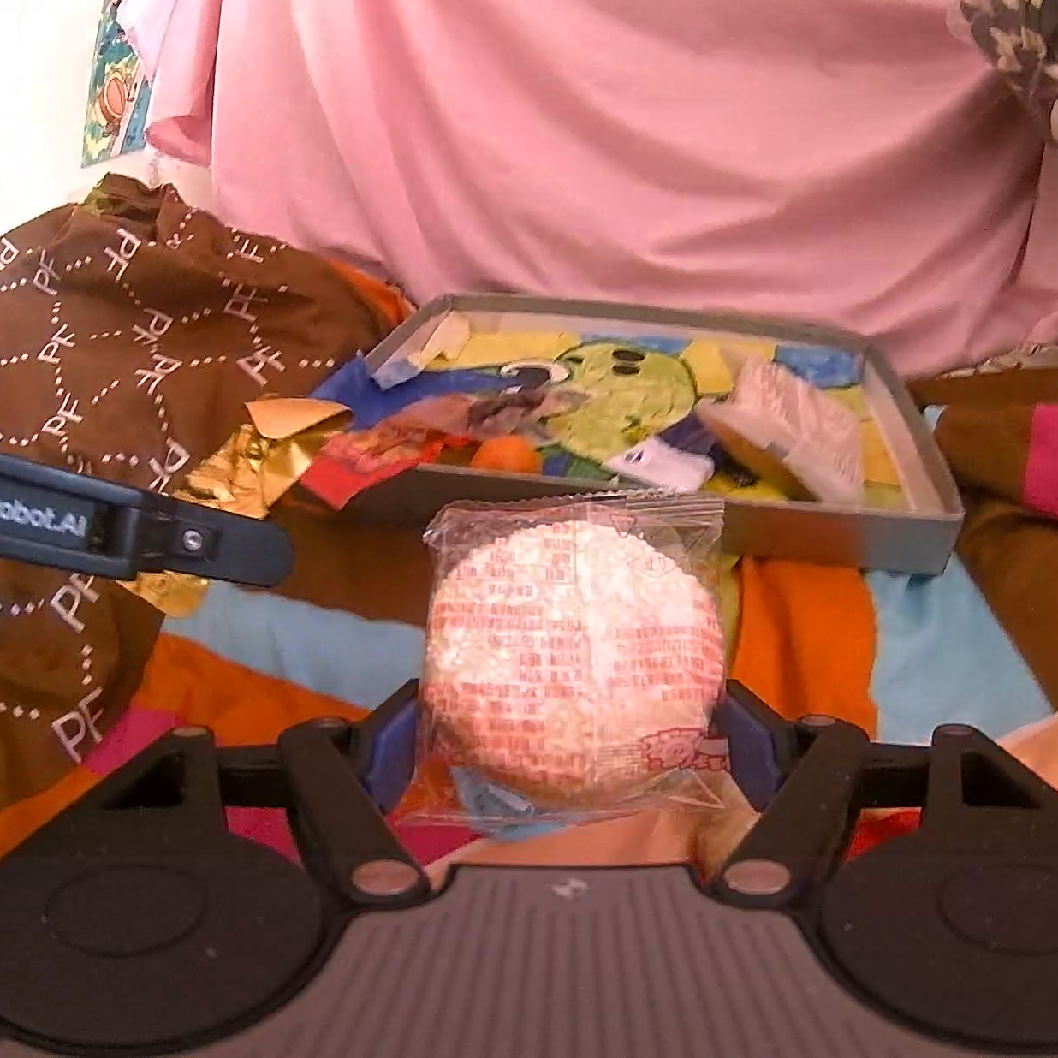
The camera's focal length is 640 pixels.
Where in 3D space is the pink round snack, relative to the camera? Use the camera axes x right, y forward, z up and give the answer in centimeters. (0.0, 12.6, -2.5)
